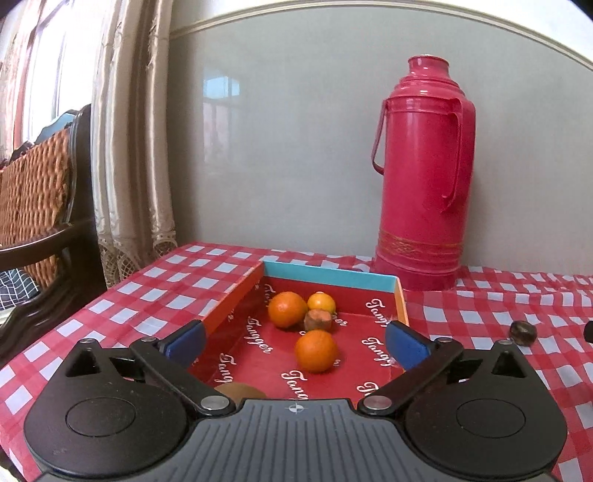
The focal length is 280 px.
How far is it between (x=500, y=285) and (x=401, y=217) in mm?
239

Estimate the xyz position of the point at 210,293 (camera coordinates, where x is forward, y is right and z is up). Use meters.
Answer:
(0.380, -0.123, -0.052)

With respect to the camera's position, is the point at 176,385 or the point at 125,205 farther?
the point at 125,205

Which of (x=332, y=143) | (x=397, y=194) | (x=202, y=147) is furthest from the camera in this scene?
(x=202, y=147)

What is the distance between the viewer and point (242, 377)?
0.23 metres

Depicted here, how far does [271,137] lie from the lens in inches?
20.71

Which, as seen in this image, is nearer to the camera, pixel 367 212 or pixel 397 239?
pixel 397 239

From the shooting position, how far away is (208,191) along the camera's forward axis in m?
0.60

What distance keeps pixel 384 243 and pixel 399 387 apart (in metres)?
0.37

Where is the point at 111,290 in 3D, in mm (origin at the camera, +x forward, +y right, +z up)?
(369, -295, -54)

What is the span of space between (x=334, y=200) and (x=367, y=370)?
1.199ft

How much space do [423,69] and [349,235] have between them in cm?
34.6

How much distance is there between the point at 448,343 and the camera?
8.8 centimetres

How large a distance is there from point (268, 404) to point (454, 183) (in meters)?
0.34

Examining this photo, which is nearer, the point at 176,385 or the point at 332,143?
the point at 176,385

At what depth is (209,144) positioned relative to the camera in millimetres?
564

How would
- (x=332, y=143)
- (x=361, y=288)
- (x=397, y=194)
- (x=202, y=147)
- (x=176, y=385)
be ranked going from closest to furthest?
(x=176, y=385)
(x=361, y=288)
(x=397, y=194)
(x=332, y=143)
(x=202, y=147)

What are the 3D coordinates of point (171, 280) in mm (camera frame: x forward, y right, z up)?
(410, -199, -39)

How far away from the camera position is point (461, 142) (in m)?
0.27

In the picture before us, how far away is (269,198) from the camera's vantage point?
57.0 cm

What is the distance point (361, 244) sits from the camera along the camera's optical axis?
0.55 m

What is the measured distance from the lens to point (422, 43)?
37.8cm

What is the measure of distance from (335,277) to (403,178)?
173mm
